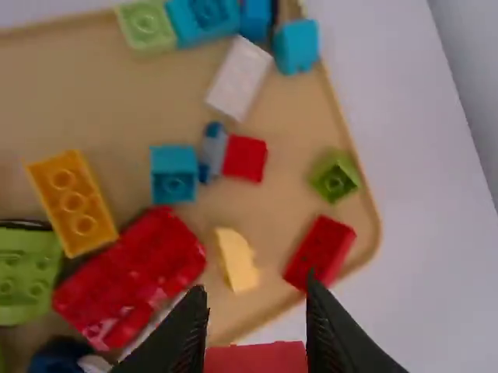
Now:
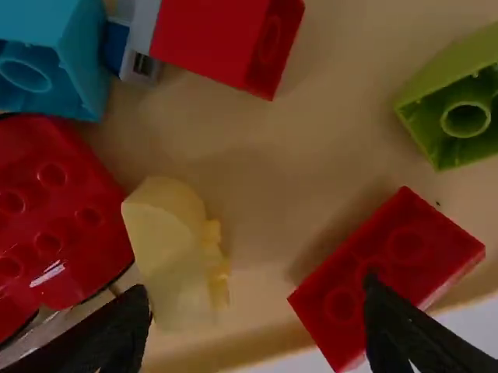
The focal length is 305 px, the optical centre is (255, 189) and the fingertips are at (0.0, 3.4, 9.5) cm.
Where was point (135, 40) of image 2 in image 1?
[213, 170]
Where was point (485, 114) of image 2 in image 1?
[339, 182]
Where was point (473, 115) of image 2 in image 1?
[336, 182]
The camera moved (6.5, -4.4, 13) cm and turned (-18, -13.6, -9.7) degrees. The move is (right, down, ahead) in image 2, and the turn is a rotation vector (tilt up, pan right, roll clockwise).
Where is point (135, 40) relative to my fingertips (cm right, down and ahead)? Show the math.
In image 1: (213, 170)
Lens distortion: small
Without the rotation = (213, 170) rotated by (18, 13.6, 9.7) degrees = (298, 68)
Shift in x = 298 - 135 = 163 px
Pixels from centre = 298 - 255 = 43 px
Depth = (focal length * move right - pixels from centre * move ahead) / shift = (305 * 6.5 - 43 * 13) / 163 = (1982.5 - 559) / 163 = 1423.5 / 163 = 8.7 cm
Right of the camera = (x - centre x) * depth / focal length = (135 - 255) * 8.7 / 305 = -3.4 cm
Down from the camera = (y - centre y) * depth / focal length = (40 - 189) * 8.7 / 305 = -4.3 cm
Offset = (right, down, depth) - fingertips = (-3.4, -4.3, 8.7) - (0.0, 3.4, 9.5) = (-3.4, -7.7, -0.8) cm
Is that point where the fingertips would close? no
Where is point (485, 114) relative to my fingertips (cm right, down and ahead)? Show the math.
In image 1: (339, 182)
Lens distortion: small
Without the rotation = (339, 182) rotated by (18, 13.6, 9.7) degrees = (441, 100)
Shift in x = 441 - 485 = -44 px
Pixels from centre = 441 - 255 = 186 px
Depth = (focal length * move right - pixels from centre * move ahead) / shift = (305 * 6.5 - 186 * 13) / (-44) = (1982.5 - 2418) / (-44) = -435.5 / (-44) = 9.9 cm
Right of the camera = (x - centre x) * depth / focal length = (485 - 255) * 9.9 / 305 = 7.5 cm
Down from the camera = (y - centre y) * depth / focal length = (114 - 189) * 9.9 / 305 = -2.4 cm
Offset = (right, down, depth) - fingertips = (7.5, -2.4, 9.9) - (0.0, 3.4, 9.5) = (7.5, -5.8, 0.4) cm
Is that point where the fingertips would close? no
